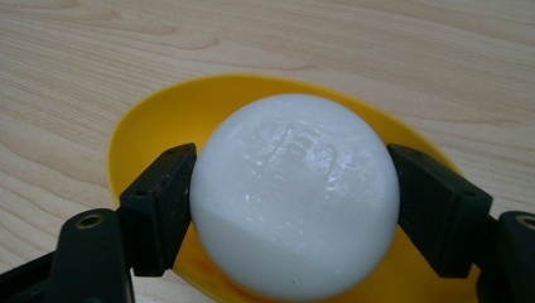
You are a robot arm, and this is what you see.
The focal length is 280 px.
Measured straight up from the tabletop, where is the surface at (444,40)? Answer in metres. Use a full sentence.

Relative to the tabletop, the height of the surface at (444,40) is 0.000 m.

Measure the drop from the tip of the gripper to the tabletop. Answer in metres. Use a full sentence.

The fingertips are 0.034 m off the tabletop.

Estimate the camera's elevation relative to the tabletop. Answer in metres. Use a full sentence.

The lens's height over the tabletop is 0.142 m.

